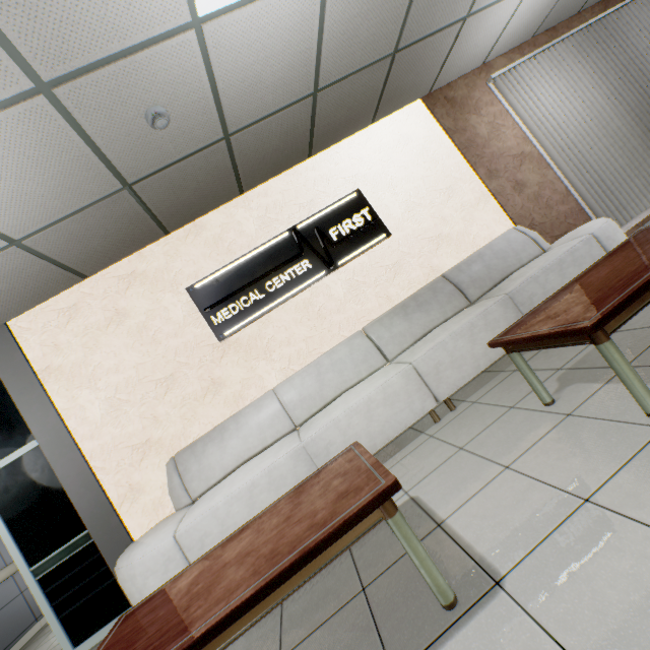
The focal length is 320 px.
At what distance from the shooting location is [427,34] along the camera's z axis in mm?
3434

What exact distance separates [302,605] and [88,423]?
9.62 ft

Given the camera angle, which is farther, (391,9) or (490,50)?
(490,50)

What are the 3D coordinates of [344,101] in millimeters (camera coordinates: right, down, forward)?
(219, -2480, 3600)

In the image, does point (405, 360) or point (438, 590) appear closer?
point (438, 590)

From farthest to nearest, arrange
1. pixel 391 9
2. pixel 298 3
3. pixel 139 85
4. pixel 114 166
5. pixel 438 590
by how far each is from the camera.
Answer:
1. pixel 391 9
2. pixel 114 166
3. pixel 298 3
4. pixel 139 85
5. pixel 438 590

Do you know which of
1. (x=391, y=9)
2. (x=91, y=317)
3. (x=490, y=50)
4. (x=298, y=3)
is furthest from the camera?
(x=490, y=50)

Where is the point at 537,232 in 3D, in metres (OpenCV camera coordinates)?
(2.85, -1.25, 4.36)

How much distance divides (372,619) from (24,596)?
718cm

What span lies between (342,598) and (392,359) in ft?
7.45

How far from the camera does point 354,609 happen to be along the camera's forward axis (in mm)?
1559

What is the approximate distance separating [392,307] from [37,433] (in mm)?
4047

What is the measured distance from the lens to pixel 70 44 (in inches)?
70.6

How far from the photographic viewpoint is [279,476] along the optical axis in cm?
271

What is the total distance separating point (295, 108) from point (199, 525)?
153 inches

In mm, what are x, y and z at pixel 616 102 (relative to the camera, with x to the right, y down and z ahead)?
(4222, -3223, 4699)

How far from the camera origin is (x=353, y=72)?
3.31 m

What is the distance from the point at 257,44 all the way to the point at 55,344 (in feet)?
11.6

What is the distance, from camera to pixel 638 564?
3.34ft

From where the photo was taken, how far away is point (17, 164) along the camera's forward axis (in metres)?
2.17

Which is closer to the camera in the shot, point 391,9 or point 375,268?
point 391,9

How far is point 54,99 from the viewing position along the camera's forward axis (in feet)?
6.51

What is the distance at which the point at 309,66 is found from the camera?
2895 millimetres
